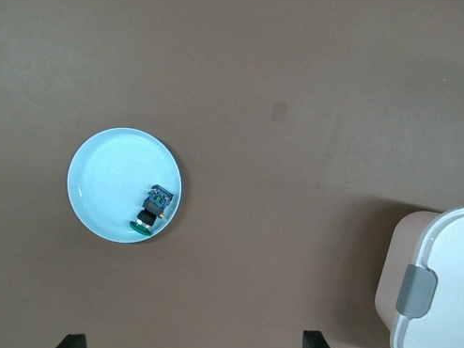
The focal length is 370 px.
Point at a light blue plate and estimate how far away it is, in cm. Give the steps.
Location: (108, 182)
Edge pixels: (67, 185), (182, 185)
Size in pixels = 182 - 67 = 115 px
Physical size ≈ 18.7 cm
Distance = focal length × physical size / size in pixels = 370 × 18.7 / 115 = 60.2 cm
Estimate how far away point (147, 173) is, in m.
0.594
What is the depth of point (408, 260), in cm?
47.5
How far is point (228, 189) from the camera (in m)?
0.596
